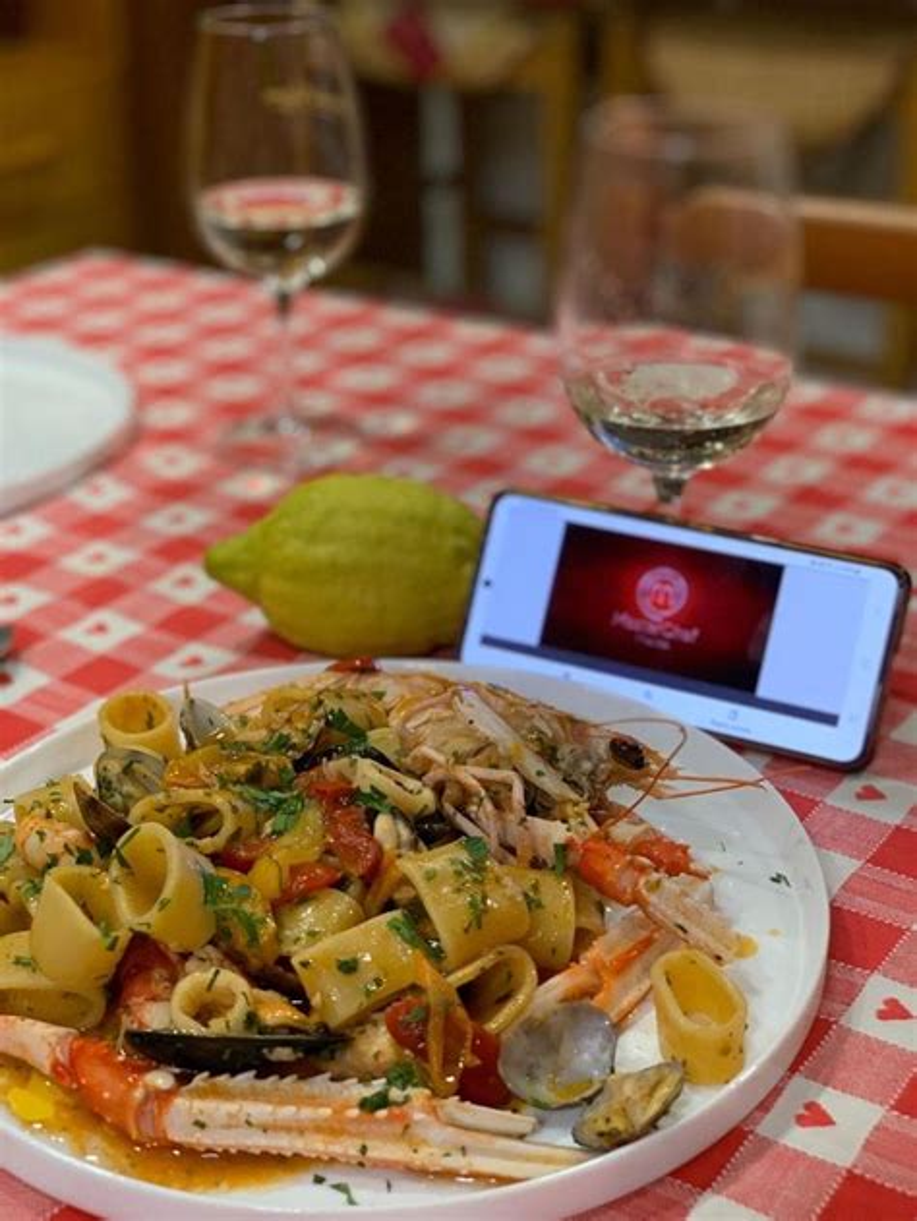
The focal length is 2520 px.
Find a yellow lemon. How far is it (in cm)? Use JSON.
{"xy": [356, 565], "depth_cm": 94.5}
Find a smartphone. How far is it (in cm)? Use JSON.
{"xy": [693, 624], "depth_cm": 90.2}
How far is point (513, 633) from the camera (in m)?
0.928
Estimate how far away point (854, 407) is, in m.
1.236
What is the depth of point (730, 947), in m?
0.765
